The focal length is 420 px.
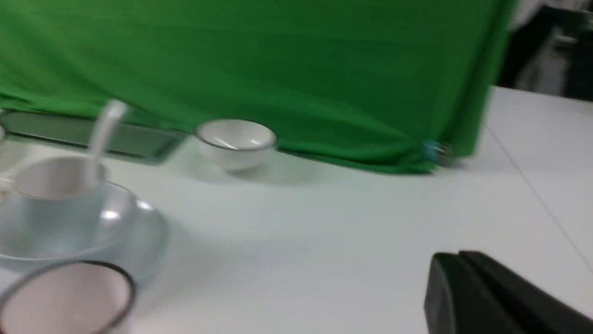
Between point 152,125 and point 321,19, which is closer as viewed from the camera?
point 321,19

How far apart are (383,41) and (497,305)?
0.57 m

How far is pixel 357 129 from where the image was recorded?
66.8 centimetres

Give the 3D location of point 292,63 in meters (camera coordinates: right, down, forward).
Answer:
(-0.019, -0.169, 0.637)

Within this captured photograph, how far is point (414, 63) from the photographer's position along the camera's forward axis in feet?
2.04

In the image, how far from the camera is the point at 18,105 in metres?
0.67

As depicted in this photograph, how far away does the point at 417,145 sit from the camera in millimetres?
680

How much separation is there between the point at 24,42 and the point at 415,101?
2.027ft

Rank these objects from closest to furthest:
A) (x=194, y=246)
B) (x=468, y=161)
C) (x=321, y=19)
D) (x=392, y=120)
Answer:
(x=194, y=246) → (x=321, y=19) → (x=392, y=120) → (x=468, y=161)

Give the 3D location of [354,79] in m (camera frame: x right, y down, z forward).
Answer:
(0.074, -0.145, 0.639)

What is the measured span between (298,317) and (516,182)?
50.3 centimetres

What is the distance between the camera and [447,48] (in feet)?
2.00

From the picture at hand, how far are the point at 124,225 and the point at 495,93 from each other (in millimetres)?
1191

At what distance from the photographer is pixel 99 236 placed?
0.39 m

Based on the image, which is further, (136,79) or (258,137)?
(136,79)

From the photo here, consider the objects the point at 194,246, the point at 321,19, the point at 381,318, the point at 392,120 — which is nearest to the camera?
the point at 381,318

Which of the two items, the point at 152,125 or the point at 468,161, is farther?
the point at 468,161

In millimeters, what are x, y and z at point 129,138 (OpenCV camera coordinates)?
(-269, -56, 644)

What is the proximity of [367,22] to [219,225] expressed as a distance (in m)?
0.35

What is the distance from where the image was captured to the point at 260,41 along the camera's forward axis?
2.065ft

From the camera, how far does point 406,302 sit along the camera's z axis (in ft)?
1.35

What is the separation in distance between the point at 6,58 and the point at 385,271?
0.68m

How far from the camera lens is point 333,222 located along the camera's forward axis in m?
0.52
